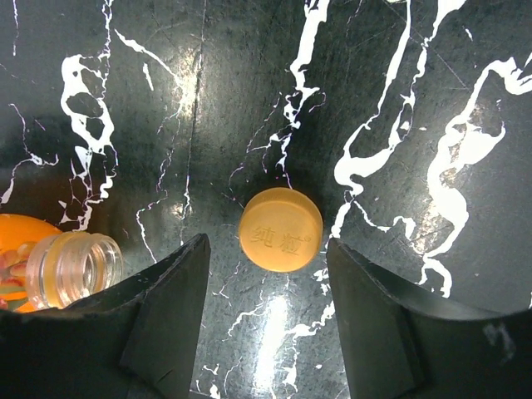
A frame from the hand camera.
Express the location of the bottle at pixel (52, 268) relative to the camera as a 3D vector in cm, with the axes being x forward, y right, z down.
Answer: 13.7, -9.2, 2.8
